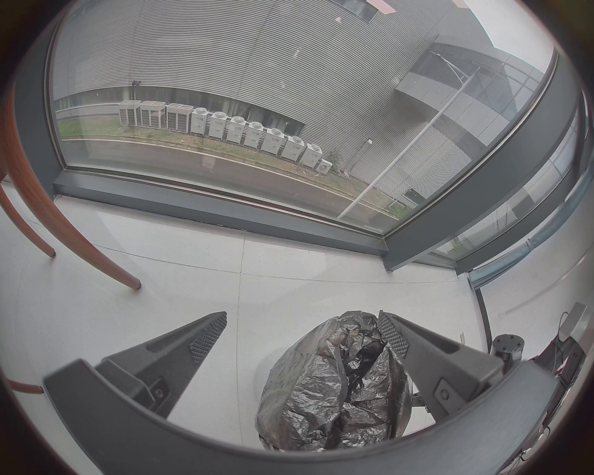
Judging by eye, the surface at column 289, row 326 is 403 millimeters from the camera.
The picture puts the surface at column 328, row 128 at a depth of 340 millimeters.
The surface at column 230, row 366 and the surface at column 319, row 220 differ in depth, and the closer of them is the surface at column 230, row 366.
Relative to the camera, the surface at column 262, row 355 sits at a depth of 335 millimeters.
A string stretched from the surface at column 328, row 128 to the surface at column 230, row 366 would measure 608 millimeters.
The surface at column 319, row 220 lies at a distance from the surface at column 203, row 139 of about 456 millimeters.
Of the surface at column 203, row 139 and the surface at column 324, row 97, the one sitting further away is the surface at column 203, row 139.
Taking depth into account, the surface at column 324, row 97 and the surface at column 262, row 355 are 610 millimeters apart.
